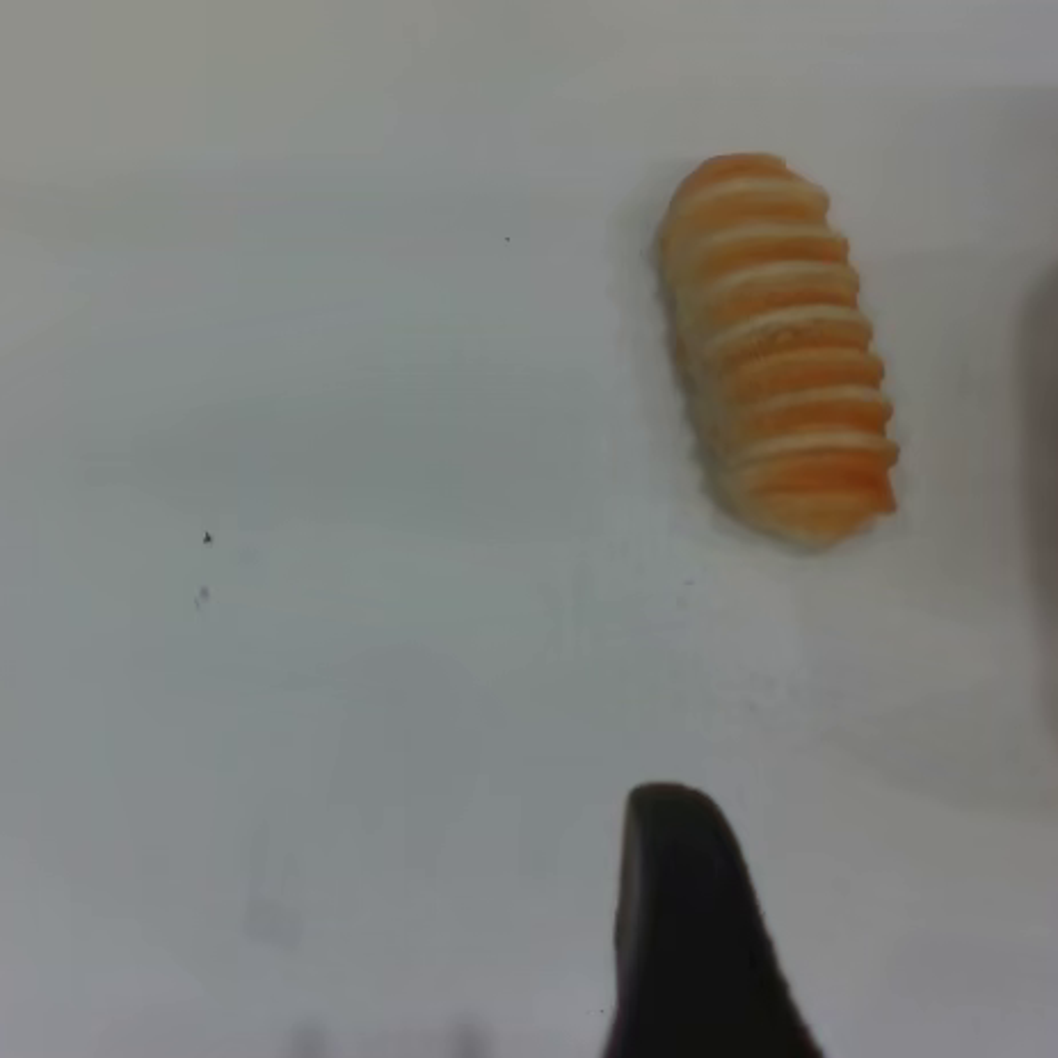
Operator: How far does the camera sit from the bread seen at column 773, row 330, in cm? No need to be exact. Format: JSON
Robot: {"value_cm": 48}
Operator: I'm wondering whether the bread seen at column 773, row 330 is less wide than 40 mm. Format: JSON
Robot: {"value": false}
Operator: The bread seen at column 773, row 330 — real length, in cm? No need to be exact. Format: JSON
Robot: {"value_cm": 15}
